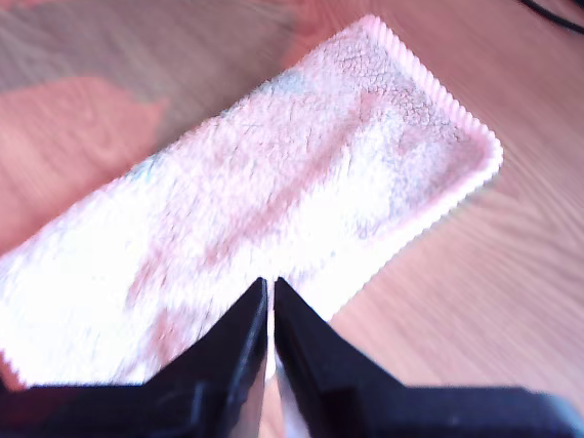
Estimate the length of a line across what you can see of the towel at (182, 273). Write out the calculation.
Actual span ≈ 27.8 cm
Opposite edges: (19, 380), (452, 98)
Span in the image = √((452 - 19)² + (380 - 98)²) = 517 px
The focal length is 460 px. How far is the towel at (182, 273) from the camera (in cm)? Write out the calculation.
Depth = focal length × actual span / span in the image = 460 × 27.8 / 517 = 24.7 cm
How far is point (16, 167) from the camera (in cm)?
28.7
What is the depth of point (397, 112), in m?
0.284
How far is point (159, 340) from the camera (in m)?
0.242
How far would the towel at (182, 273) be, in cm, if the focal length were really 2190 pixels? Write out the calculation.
Depth = focal length × actual span / span in the image = 2190 × 27.8 / 517 = 117.8 cm
